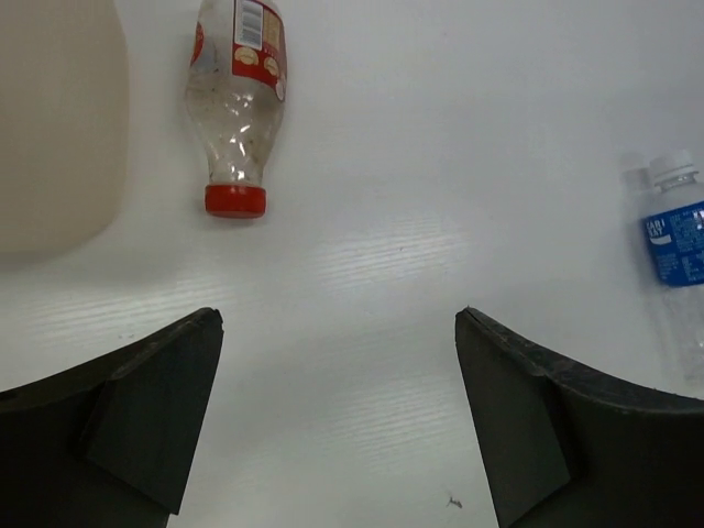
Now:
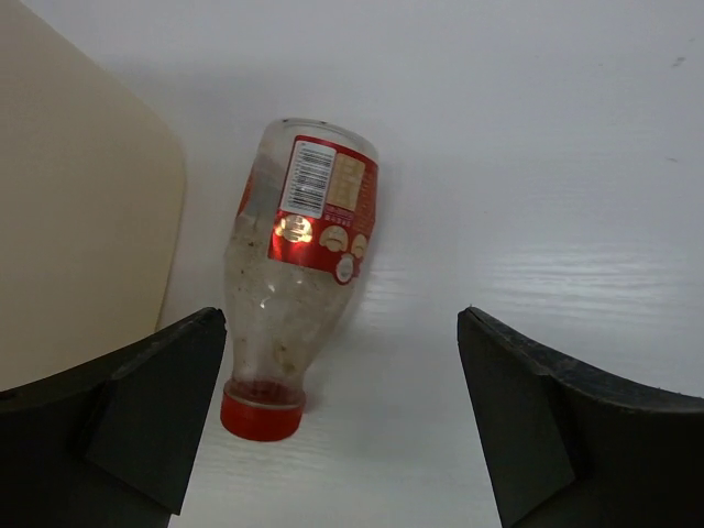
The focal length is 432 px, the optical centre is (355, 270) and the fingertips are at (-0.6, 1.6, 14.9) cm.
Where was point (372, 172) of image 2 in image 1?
[281, 31]
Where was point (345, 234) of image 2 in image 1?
[276, 66]
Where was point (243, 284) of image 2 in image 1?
[216, 97]
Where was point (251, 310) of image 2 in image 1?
[225, 114]
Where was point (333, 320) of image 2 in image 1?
[277, 127]
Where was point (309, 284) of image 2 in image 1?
[262, 94]
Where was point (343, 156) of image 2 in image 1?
[267, 12]
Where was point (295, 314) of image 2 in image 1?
[256, 115]
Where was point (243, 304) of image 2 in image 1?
[218, 111]
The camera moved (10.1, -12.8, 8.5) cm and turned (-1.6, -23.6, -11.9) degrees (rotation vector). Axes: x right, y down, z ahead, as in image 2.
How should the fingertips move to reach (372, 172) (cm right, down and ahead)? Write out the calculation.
Match in image 1: (281, 31)
Lens distortion: small
With the camera's turn undone = (281, 31) rotated by (1.6, 23.6, 11.9) degrees = (517, 13)
Shift in y = 13 − 172 = -159 px
Pixels from centre = 13 − 270 = -257 px
Depth = (focal length × move down − pixels from centre × move ahead) / shift = (432 × (-12.8) − (-257) × 8.5) / (-159) = (-5529.6 − (-2184.5)) / (-159) = -3345.1 / (-159) = 21.0 cm
Right of the camera = (x − centre x) × depth / focal length = (372 − 355) × 21.0 / 432 = 0.8 cm
Down from the camera = (y − centre y) × depth / focal length = (172 − 270) × 21.0 / 432 = -4.8 cm
Offset = (right, down, depth) − fingertips = (0.8, -4.8, 21.0) − (-0.6, 1.6, 14.9) = (1.4, -6.4, 6.1) cm
Would the fingertips close on that exact spot? no
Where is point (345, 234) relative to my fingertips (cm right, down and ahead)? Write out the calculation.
Match in image 1: (276, 66)
Lens distortion: small
With the camera's turn undone = (276, 66) rotated by (1.6, 23.6, 11.9) degrees = (503, 51)
Shift in y = 51 − 234 = -183 px
Pixels from centre = 51 − 270 = -219 px
Depth = (focal length × move down − pixels from centre × move ahead) / shift = (432 × (-12.8) − (-219) × 8.5) / (-183) = (-5529.6 − (-1861.5)) / (-183) = -3668.1 / (-183) = 20.0 cm
Right of the camera = (x − centre x) × depth / focal length = (345 − 355) × 20.0 / 432 = -0.5 cm
Down from the camera = (y − centre y) × depth / focal length = (234 − 270) × 20.0 / 432 = -1.7 cm
Offset = (right, down, depth) − fingertips = (-0.5, -1.7, 20.0) − (-0.6, 1.6, 14.9) = (0.1, -3.3, 5.1) cm
Would the fingertips close on that exact spot? no
